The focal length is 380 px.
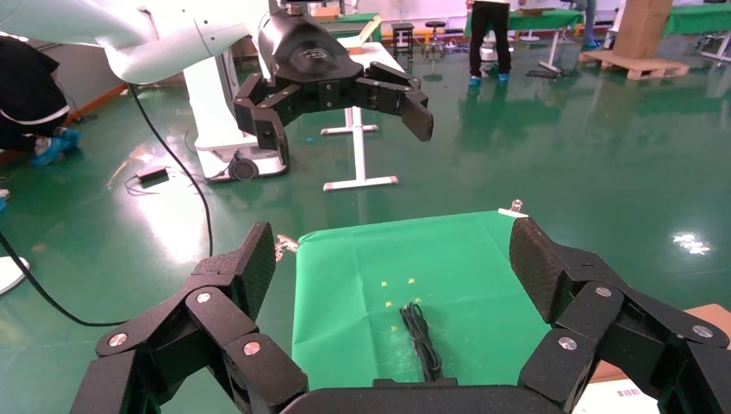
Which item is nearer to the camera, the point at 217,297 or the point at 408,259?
the point at 217,297

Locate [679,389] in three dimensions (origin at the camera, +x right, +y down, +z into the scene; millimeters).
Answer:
(70, 40, 83)

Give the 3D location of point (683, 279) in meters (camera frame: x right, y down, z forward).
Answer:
(1.191, 0.259, 1.406)

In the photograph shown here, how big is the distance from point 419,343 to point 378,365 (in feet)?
0.270

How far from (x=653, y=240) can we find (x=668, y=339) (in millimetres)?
1916

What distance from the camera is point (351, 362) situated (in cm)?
64.9

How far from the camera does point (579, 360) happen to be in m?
0.075

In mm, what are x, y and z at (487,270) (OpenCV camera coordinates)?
(264, 131, 829)

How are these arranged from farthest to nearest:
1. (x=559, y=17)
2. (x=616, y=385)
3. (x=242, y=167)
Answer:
(x=559, y=17) → (x=242, y=167) → (x=616, y=385)

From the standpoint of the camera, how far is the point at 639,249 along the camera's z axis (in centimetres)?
156.1

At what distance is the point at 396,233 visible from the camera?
37.46 inches

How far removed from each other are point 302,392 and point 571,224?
1.910 metres

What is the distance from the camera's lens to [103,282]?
1.500 meters

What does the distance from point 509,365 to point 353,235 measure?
1.531 feet

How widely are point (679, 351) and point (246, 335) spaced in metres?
0.099

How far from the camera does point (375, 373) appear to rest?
0.629 metres

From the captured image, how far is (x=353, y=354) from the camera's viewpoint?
2.173 ft

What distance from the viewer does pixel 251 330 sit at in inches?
3.44

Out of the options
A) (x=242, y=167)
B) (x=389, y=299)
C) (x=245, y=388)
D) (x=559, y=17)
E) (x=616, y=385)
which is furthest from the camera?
(x=559, y=17)

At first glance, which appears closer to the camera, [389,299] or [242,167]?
[389,299]

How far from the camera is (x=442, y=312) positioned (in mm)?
733

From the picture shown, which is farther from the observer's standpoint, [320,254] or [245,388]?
[320,254]

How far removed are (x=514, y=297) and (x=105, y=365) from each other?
78.0cm
